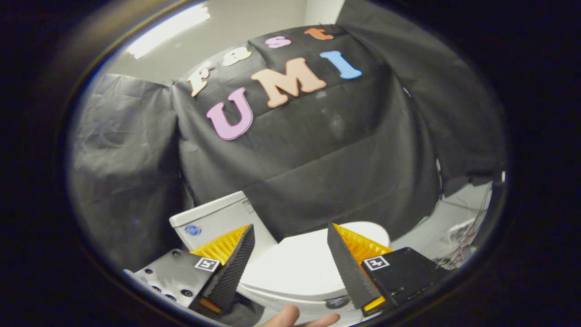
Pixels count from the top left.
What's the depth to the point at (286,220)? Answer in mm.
~757 mm
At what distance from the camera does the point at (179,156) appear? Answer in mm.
~790 mm
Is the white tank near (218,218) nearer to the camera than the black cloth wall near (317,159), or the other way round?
the white tank
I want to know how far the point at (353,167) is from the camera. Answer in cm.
~71 cm
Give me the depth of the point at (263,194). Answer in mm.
~773 mm
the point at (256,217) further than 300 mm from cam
yes
